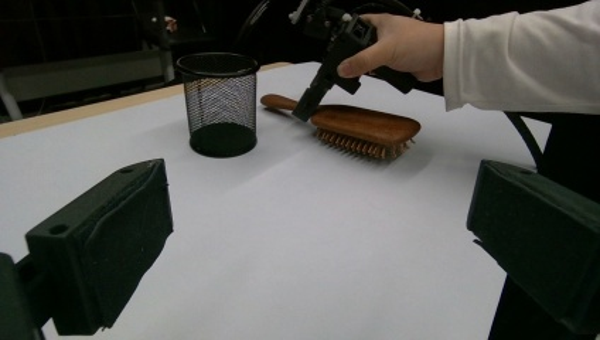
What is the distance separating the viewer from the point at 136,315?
0.197 m

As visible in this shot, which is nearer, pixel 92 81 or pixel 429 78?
pixel 429 78

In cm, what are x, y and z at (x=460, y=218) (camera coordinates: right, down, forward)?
(15.9, 4.8, 30.1)

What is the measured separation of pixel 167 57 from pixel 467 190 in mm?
1819

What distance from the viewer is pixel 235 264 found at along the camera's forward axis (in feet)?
0.776

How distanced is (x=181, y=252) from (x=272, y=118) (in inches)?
10.57

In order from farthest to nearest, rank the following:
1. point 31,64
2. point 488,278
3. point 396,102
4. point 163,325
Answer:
point 31,64
point 396,102
point 488,278
point 163,325

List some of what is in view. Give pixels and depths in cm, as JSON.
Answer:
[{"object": "wooden hairbrush", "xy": [365, 126], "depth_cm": 37.2}]

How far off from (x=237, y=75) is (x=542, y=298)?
29.8 centimetres

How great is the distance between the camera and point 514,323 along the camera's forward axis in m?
0.210

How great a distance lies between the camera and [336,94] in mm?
575

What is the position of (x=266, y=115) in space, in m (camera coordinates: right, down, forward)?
(-0.051, -0.083, 0.471)

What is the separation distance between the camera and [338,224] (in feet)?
0.926

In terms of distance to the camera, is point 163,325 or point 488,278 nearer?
point 163,325

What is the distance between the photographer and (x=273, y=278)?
0.749ft

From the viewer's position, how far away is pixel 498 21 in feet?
1.018

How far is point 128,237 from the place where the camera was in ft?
0.234

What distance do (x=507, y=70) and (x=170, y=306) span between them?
37.0cm
